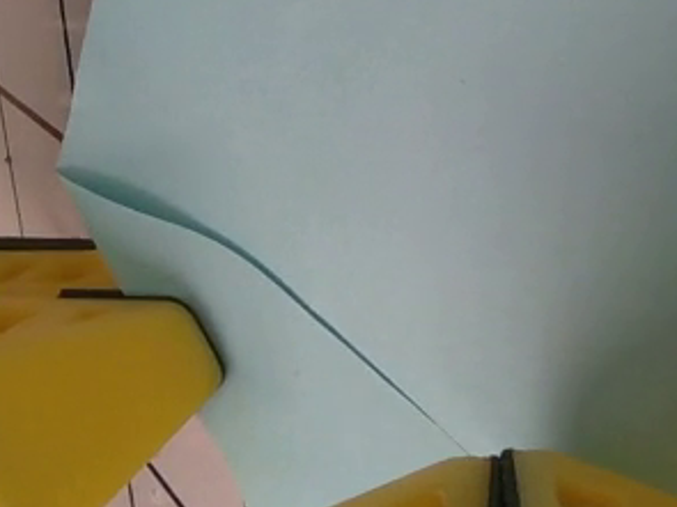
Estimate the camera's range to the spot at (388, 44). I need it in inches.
~4.1 in.
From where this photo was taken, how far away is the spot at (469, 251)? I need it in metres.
~0.104 m.
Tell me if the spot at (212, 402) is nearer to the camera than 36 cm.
Yep.
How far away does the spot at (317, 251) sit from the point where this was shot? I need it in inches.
~4.8 in.
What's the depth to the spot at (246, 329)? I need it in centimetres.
~13.7 cm.
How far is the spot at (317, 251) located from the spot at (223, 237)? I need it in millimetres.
~17 mm.
